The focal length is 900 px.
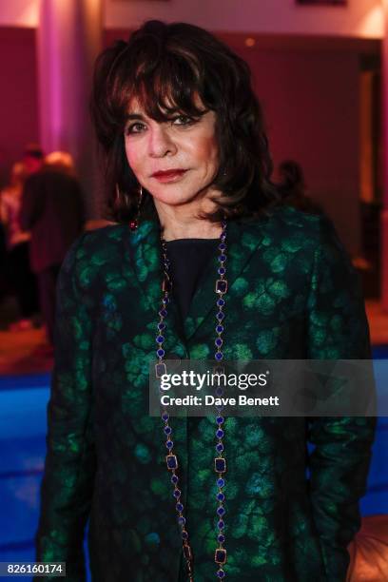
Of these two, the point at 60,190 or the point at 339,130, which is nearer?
the point at 60,190

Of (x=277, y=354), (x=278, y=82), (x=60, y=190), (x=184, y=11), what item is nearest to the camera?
(x=277, y=354)

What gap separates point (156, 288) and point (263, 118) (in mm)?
308

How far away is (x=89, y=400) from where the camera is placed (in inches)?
50.9

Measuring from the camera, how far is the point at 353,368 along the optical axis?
4.07 feet

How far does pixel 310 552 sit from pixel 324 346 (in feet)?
0.91

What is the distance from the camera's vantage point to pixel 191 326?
3.92 ft

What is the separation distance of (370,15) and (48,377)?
5.89m

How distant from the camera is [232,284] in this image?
1206 mm

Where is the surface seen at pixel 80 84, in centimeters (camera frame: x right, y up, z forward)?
(-76, 138, 604)

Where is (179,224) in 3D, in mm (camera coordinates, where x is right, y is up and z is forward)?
(-21, 94, 1291)

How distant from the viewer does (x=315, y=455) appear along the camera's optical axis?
1271mm

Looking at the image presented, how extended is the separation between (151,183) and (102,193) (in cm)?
19

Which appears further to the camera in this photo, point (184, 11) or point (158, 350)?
point (184, 11)

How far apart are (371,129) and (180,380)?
11.3 meters

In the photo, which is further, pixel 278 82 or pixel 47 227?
pixel 278 82

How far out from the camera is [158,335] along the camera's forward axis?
1208 mm

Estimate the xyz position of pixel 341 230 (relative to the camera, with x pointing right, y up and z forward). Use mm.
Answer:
(1882, 769, 11516)

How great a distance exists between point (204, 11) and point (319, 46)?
2.68 m

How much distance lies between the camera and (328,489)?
124cm

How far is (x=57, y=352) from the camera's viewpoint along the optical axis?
4.33 ft

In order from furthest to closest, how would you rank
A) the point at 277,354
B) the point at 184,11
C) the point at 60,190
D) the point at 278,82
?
1. the point at 278,82
2. the point at 184,11
3. the point at 60,190
4. the point at 277,354

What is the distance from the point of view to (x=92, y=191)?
5.93 m
